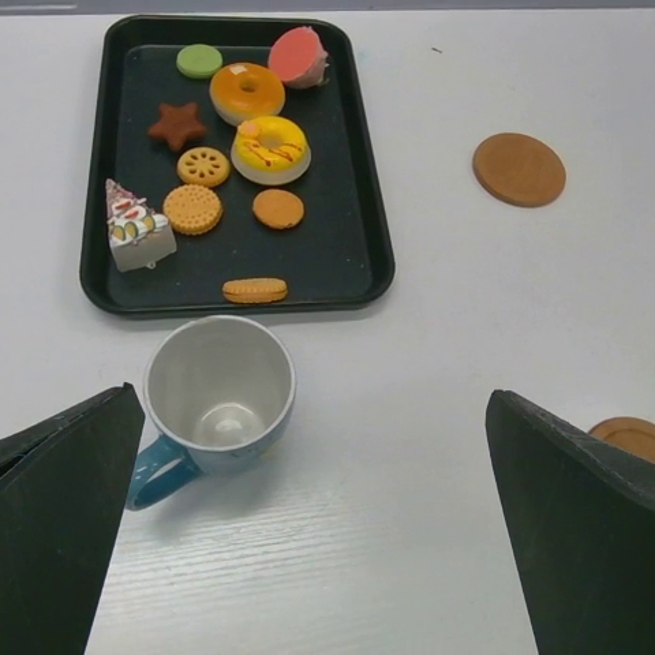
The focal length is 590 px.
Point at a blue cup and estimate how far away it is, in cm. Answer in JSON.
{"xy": [219, 371], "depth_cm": 37.7}
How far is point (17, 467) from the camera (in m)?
0.091
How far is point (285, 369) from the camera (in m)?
0.336
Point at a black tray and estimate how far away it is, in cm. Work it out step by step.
Location: (332, 258)
Opposite edges: (92, 167), (374, 167)
Size in pixels = 374 - 92 = 282 px
Actual size ≈ 24.1 cm
Depth = focal length × actual size / size in pixels = 590 × 24.1 / 282 = 50.4 cm
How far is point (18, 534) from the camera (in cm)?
9.1
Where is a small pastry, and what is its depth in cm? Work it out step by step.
Location: (247, 92)
Opposite edges: (211, 100), (280, 82)
Size in pixels = √((280 - 211)² + (100 - 82)²) = 71 px
Actual size ≈ 6.7 cm
Depth = focal length × actual size / size in pixels = 590 × 6.7 / 71 = 55.7 cm
